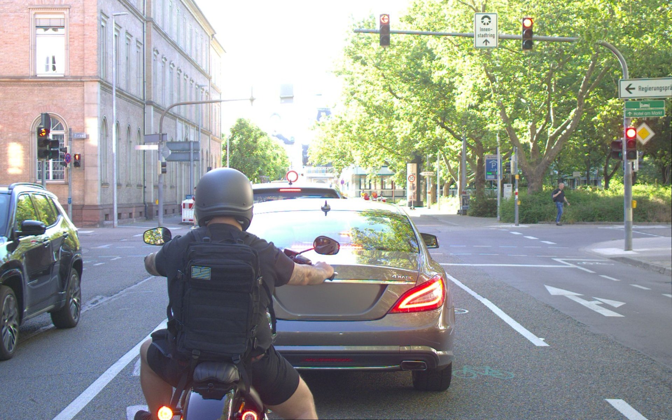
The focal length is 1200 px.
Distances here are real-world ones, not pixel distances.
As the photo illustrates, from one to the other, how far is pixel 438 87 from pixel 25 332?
2397 inches

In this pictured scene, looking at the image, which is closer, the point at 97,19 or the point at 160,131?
the point at 97,19

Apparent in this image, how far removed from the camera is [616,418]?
8.12 m

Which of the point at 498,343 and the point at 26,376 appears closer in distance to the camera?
the point at 26,376

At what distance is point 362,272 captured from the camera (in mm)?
8039

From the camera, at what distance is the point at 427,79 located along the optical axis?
262 feet

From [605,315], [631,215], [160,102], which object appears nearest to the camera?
[605,315]

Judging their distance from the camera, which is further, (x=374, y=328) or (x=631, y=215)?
(x=631, y=215)

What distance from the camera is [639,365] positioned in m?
10.7

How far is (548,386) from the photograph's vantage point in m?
9.29

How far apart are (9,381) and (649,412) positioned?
16.5 ft

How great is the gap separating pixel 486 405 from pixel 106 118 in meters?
41.3

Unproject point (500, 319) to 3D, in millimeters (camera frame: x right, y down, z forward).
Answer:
(1970, 1338, 14158)

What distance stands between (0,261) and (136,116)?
4480 cm

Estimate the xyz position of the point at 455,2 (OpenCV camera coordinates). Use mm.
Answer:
(5871, -9722, 57894)

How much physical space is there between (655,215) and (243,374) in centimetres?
4914

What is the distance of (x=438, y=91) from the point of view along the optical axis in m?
70.3

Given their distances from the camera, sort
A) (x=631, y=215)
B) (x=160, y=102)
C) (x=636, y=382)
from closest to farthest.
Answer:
1. (x=636, y=382)
2. (x=631, y=215)
3. (x=160, y=102)

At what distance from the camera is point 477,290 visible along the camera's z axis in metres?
18.4

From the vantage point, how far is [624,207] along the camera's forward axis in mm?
52017

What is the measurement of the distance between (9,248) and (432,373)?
5032 millimetres

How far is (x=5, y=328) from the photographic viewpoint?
35.7ft

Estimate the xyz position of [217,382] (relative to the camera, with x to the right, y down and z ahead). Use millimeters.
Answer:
(-472, 712, 4862)
